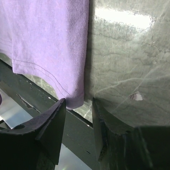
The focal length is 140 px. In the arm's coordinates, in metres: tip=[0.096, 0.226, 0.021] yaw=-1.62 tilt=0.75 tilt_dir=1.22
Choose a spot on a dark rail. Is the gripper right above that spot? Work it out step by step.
Dark rail: at (38, 94)
Spot straight below the gripper: (79, 100)
Error right in the image ≈ -0.107 m
Error up in the image ≈ -0.059 m, after correcting for the viewing angle (in raw pixels, the point is above the landing spot)
Image right, in the arm's axes = (cos(yaw), sin(yaw)) = (cos(-1.62), sin(-1.62)) = (-0.049, -0.999)
Image up, in the arm's axes = (-sin(yaw), cos(yaw)) = (0.999, -0.049)
Move = error right × image right + error up × image up = -0.107 × (-0.049, -0.999) + (-0.059) × (0.999, -0.049) = (-0.054, 0.110) m
Goal = tip + move = (0.096, 0.226) + (-0.054, 0.110) = (0.042, 0.336) m
Distance to move = √((-0.054)² + 0.110²) = 0.123 m
Lined up (within 0.02 m)? 0.123 ≥ 0.02, so no
